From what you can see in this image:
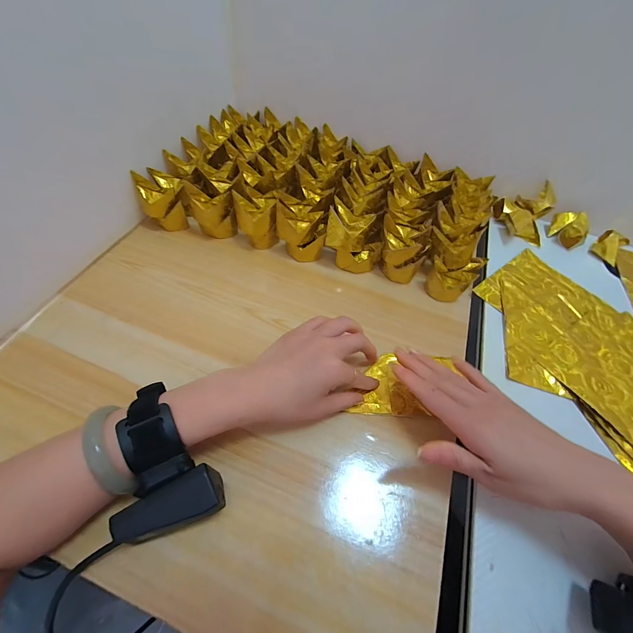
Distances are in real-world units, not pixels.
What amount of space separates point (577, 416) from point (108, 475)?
0.416m

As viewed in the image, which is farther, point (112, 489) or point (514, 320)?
point (514, 320)

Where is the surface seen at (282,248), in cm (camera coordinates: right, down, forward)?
(-4.7, -9.5, 43.1)

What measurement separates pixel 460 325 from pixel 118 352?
38.2 cm

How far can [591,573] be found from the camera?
0.232 meters

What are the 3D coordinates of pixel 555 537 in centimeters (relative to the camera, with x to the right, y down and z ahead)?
(19.1, 17.7, 24.9)

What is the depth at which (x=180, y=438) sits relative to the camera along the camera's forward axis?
0.225 meters

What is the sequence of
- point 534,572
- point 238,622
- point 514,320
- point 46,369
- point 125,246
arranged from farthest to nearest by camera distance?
point 125,246
point 514,320
point 46,369
point 534,572
point 238,622

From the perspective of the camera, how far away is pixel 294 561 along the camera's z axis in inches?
9.22

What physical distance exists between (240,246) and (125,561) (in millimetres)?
343

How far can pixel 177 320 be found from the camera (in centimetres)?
34.7

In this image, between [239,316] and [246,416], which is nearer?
[246,416]

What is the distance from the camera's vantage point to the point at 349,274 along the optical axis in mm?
414

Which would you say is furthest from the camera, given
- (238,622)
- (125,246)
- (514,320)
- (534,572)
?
(125,246)

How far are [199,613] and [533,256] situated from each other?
543 millimetres

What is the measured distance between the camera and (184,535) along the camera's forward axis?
0.237 metres

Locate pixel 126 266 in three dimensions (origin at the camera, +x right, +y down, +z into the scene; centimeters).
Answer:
(-23.8, -6.3, 39.0)

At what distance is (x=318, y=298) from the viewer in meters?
0.386

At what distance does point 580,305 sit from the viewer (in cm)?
39.6

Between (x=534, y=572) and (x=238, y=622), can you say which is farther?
(x=534, y=572)

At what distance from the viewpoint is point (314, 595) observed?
0.733ft

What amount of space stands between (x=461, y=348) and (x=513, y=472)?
0.520ft

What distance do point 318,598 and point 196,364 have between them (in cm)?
21.7
